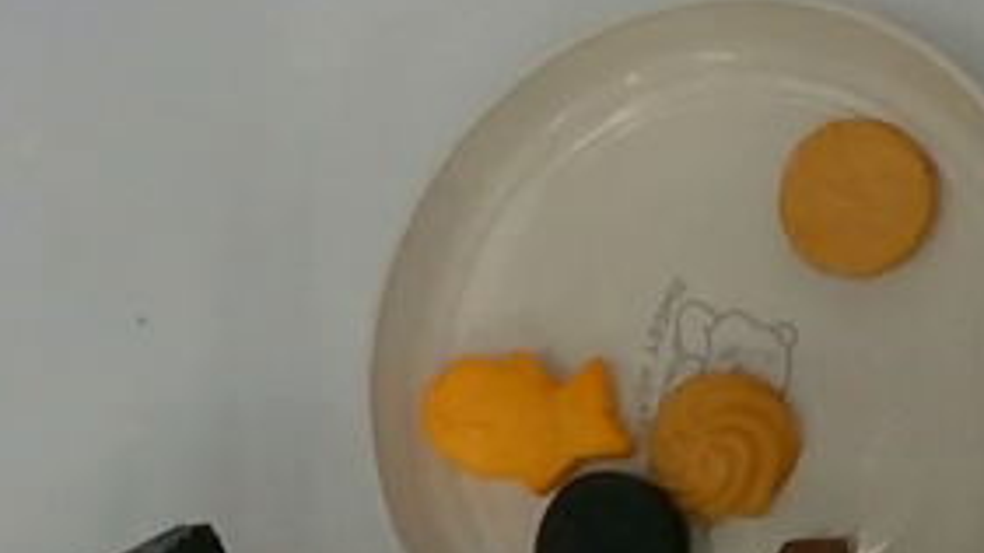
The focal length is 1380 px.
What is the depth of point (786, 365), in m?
0.369
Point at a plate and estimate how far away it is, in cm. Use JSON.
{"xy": [600, 222], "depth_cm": 39.8}
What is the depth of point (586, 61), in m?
0.391
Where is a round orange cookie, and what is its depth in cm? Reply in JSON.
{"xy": [856, 180], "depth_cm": 36.0}
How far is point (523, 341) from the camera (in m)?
0.401
